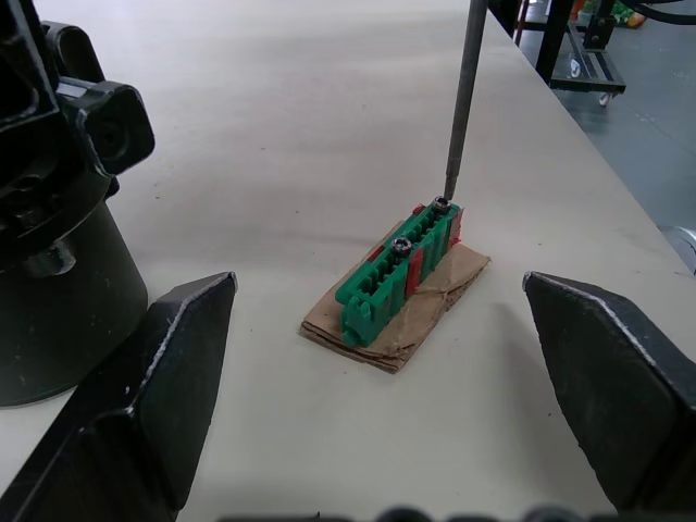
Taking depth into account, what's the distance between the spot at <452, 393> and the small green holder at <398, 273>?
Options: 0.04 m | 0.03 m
0.03 m
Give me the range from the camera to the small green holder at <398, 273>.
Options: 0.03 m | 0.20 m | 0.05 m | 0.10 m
0.10 m
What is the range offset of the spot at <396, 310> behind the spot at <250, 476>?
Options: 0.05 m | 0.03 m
0.03 m
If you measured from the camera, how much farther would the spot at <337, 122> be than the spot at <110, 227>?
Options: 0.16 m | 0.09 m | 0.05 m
0.09 m
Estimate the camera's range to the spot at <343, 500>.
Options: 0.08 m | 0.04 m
0.08 m
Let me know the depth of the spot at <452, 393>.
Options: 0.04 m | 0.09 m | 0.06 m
0.09 m
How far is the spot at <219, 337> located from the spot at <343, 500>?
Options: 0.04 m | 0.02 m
0.04 m
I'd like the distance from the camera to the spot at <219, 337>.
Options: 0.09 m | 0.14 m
0.09 m
